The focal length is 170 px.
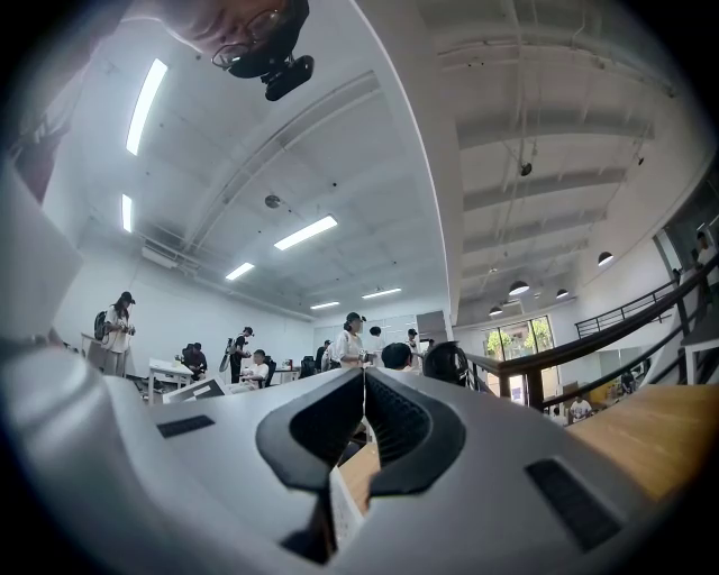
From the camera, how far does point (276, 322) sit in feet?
18.642

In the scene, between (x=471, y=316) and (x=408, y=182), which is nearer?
(x=408, y=182)

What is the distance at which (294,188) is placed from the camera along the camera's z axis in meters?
2.547

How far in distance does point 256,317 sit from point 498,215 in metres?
7.544

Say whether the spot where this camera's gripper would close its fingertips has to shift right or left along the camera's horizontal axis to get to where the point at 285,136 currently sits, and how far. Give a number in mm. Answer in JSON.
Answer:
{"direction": "left", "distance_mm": 964}

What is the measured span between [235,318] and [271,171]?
4.541 meters

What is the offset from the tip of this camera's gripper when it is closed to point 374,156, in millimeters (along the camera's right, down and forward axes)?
(188, -1967, 2043)

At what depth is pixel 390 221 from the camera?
3.438 m

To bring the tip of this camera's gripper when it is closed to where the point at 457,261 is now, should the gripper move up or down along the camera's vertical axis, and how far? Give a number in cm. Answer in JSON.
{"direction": "up", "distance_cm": 37.3}

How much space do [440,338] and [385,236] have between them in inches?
138.39

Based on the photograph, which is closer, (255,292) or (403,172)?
(403,172)

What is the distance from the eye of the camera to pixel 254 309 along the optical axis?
519.5 cm

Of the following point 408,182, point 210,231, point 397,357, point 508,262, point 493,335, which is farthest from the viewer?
point 493,335

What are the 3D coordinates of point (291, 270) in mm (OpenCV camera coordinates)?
(-2217, -501, 5069)

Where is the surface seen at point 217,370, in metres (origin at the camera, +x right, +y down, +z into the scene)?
(-4.147, 2.406, 3.686)

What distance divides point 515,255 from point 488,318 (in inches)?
101.13

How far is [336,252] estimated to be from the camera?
172.43 inches

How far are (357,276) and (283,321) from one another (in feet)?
10.569

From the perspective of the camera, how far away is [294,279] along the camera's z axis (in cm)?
561.1

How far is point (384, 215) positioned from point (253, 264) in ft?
9.494

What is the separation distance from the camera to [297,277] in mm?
5574

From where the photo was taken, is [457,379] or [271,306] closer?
[457,379]

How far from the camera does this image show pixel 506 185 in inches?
96.87

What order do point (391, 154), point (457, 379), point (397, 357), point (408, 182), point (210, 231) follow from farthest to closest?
point (210, 231), point (408, 182), point (391, 154), point (397, 357), point (457, 379)

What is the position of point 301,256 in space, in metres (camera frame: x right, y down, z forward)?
(-1.661, -0.807, 4.456)

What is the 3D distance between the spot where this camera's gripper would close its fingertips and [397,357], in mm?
967

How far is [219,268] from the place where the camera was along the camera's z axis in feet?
13.726
